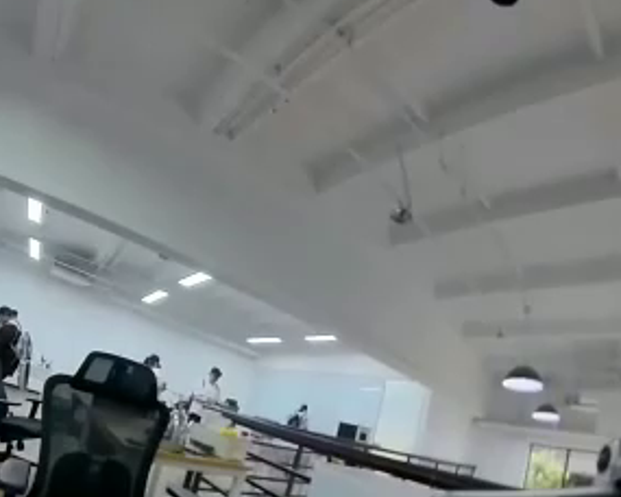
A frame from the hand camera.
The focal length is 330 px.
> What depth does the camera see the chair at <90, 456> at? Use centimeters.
83.9 cm
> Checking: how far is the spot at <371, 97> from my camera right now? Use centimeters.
291.2 cm
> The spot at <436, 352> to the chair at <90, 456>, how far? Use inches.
222.7 in
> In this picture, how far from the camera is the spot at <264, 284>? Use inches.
123.9 in
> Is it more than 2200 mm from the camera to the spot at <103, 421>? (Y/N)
N
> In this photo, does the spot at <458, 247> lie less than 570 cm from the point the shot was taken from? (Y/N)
Y
